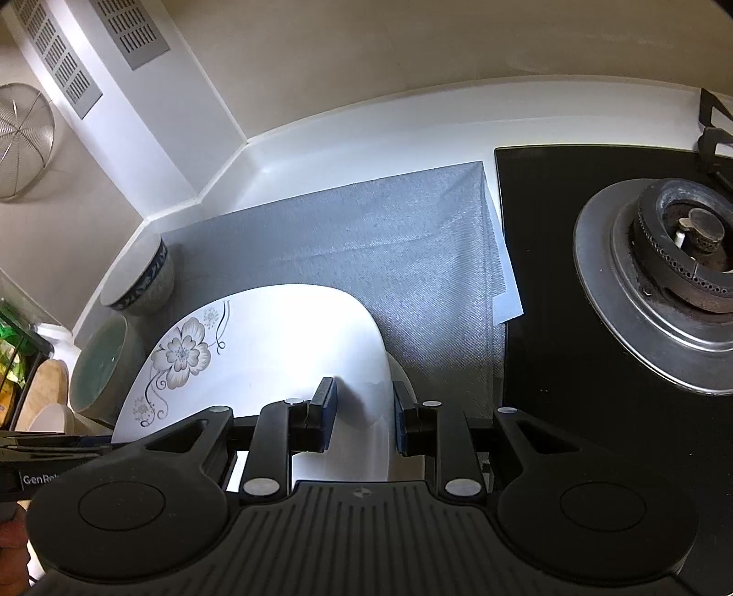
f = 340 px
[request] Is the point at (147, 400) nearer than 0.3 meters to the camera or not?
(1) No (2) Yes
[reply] 2
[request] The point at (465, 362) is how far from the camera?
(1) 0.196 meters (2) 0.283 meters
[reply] 1
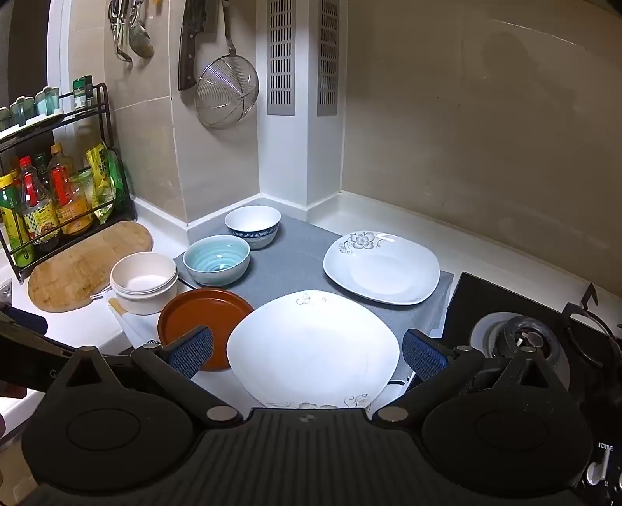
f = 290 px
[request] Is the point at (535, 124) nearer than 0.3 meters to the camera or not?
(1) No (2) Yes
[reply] 1
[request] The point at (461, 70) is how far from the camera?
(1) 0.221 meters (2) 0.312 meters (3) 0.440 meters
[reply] 3
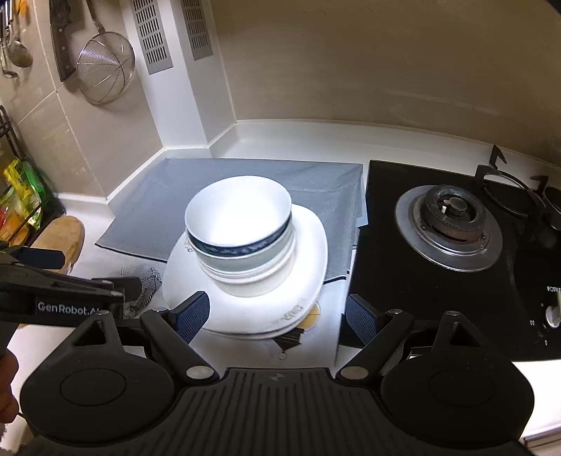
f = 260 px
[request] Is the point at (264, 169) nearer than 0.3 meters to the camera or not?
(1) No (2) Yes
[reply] 1
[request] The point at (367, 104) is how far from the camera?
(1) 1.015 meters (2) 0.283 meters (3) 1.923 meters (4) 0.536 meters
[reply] 4
